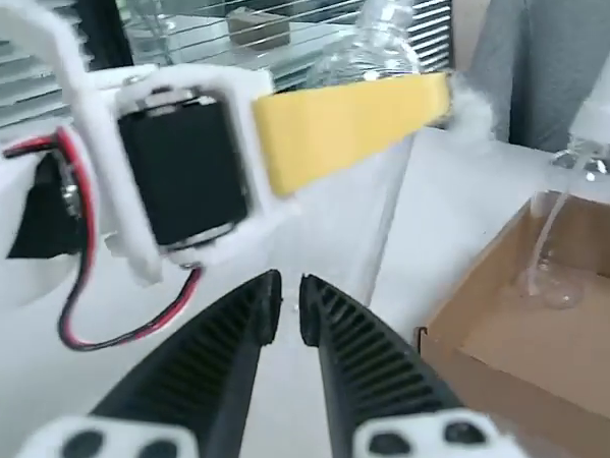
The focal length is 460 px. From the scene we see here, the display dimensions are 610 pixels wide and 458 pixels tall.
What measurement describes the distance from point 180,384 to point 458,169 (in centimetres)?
49.3

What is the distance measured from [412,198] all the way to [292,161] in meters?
0.382

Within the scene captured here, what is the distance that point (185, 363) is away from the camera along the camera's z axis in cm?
9.6

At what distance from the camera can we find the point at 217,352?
0.329 ft

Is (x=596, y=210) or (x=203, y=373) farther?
(x=596, y=210)

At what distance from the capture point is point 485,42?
515 millimetres

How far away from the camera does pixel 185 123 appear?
101 millimetres

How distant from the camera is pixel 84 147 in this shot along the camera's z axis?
9.8 centimetres

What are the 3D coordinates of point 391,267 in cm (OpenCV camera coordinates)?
(7.2, 3.2, 38.0)

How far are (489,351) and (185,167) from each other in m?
0.243

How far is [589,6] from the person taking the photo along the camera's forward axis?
0.420m

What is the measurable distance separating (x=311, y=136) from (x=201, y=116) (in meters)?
0.028

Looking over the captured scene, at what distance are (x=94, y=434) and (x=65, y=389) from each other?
252mm

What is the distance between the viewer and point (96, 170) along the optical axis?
100mm

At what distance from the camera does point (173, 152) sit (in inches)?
3.99

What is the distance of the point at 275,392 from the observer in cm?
27.0

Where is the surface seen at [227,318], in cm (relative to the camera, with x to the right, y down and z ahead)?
(-1.9, 2.2, 11.1)

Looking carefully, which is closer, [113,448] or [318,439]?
[113,448]

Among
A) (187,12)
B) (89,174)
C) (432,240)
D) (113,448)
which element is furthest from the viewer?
(187,12)

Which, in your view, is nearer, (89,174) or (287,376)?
(89,174)

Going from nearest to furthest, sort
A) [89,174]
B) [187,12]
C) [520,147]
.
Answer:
[89,174], [520,147], [187,12]

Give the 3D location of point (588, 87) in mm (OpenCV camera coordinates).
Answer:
(279, -140, 450)
